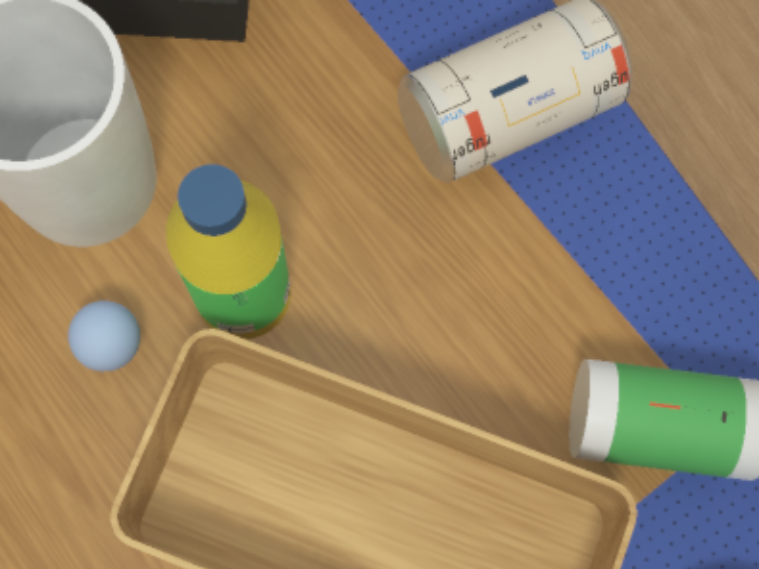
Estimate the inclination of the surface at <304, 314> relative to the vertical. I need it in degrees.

approximately 90°

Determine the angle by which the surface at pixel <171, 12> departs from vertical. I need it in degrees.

approximately 0°

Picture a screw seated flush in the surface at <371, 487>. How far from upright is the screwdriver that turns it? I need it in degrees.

approximately 0°

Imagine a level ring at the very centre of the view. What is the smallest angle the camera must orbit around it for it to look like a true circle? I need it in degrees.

approximately 17°

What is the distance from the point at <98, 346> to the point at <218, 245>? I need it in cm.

approximately 12.4 cm

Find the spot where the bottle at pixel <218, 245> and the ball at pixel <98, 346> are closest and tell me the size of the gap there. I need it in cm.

approximately 3.3 cm

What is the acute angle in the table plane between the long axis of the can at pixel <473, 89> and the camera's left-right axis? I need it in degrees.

approximately 26°

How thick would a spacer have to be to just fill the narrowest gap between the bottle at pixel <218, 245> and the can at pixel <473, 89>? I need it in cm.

approximately 10.2 cm

